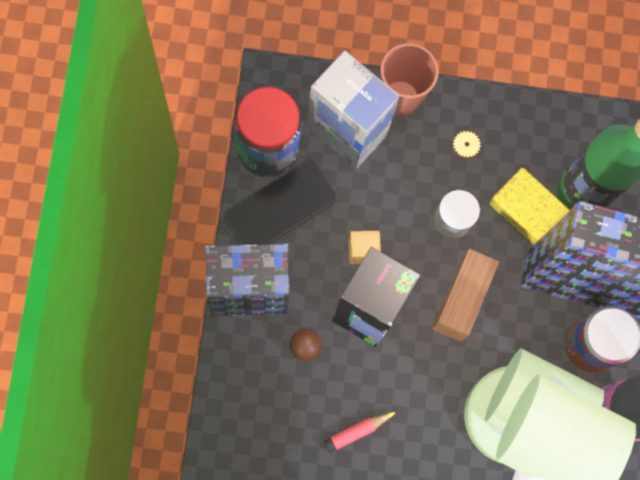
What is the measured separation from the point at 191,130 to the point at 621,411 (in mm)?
1163

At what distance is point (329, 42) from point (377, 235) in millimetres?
867

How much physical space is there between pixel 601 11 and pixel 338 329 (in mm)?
1130

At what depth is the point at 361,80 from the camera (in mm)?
1487

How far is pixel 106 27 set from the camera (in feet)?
4.430

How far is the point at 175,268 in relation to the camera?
222.7cm

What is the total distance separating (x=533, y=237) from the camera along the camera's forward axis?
1.595 metres

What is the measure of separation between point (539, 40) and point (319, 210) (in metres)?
0.943

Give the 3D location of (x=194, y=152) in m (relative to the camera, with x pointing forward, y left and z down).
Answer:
(2.278, 0.244, -0.170)

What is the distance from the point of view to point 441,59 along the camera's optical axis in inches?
92.27

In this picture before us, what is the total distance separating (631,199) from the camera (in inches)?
64.80

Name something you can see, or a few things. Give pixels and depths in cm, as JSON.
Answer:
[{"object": "phone", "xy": [281, 205], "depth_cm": 161.2}, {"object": "cylinder", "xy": [456, 214], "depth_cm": 157.1}]

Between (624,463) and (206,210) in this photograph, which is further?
(206,210)

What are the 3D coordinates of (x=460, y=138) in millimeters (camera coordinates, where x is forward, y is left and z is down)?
(1645, -198, -143)

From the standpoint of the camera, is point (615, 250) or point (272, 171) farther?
point (272, 171)

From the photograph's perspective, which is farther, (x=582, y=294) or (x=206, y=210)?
(x=206, y=210)

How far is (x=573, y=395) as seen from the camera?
117.4 cm

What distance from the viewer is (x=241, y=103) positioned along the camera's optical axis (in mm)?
1501
